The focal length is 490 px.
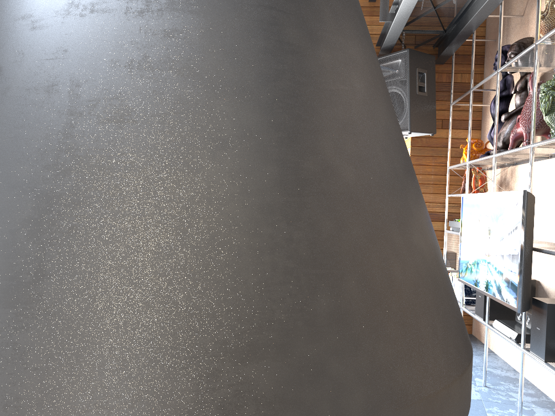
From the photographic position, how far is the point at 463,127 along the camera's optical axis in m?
4.68

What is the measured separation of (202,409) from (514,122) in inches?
135

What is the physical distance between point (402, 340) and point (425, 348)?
0.05 m

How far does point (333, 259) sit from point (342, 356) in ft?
0.38

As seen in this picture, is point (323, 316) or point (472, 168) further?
point (472, 168)

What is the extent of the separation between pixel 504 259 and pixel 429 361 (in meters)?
2.34

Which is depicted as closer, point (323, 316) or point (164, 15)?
point (323, 316)

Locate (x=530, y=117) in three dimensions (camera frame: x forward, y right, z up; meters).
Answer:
(2.84, 1.47, 0.52)

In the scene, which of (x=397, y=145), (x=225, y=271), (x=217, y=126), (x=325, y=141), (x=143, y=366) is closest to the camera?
(x=143, y=366)

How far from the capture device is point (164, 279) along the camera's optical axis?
1.75 ft

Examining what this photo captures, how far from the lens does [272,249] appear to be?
58 centimetres

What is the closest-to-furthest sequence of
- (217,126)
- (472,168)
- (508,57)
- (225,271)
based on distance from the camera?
1. (225,271)
2. (217,126)
3. (508,57)
4. (472,168)

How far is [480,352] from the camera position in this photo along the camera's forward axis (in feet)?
13.4

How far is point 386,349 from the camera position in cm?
62

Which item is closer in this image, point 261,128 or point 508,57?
point 261,128

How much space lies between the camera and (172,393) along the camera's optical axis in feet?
1.64

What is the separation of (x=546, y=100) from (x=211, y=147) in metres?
2.48

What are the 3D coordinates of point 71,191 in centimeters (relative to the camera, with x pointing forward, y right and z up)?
(56, -24, 2)

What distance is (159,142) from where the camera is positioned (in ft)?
1.92

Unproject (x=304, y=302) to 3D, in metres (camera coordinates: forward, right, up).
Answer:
(0.57, 0.03, -0.11)

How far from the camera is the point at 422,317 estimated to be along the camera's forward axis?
0.69 meters

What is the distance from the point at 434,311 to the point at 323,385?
253 mm

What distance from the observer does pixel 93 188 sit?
561 millimetres
